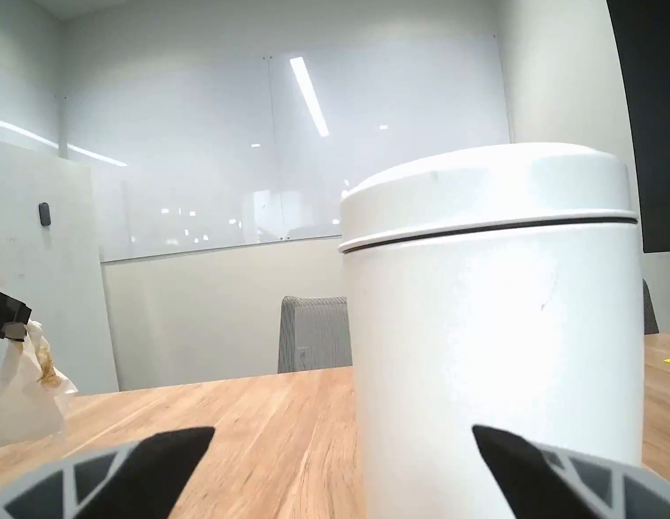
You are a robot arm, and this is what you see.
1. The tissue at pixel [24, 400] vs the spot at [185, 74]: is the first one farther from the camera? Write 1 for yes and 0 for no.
0
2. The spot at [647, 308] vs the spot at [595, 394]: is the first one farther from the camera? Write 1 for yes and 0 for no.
1
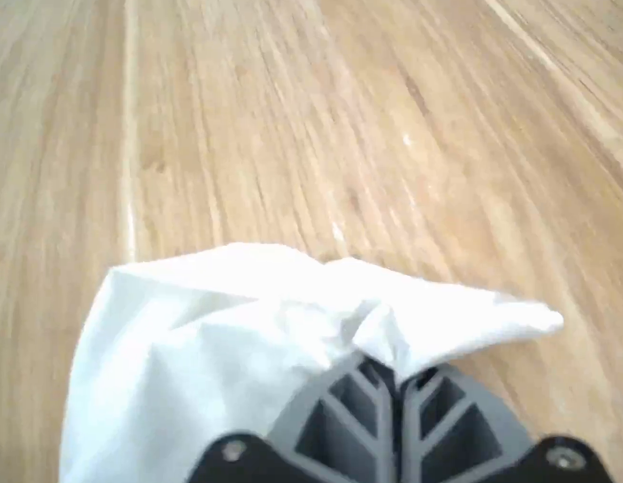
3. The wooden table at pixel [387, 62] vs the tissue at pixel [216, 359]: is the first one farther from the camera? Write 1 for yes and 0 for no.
1
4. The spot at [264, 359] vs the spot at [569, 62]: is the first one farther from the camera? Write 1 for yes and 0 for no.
0
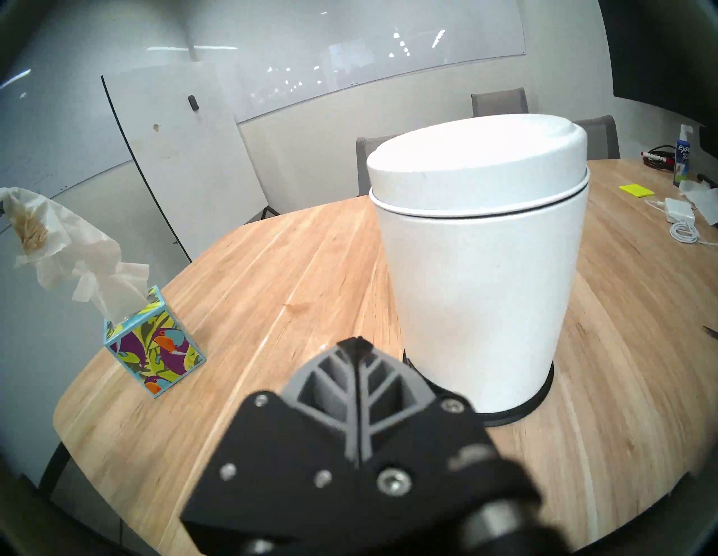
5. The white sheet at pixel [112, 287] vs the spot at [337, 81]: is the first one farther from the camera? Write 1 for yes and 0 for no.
0
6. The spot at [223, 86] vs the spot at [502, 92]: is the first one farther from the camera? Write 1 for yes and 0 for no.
1
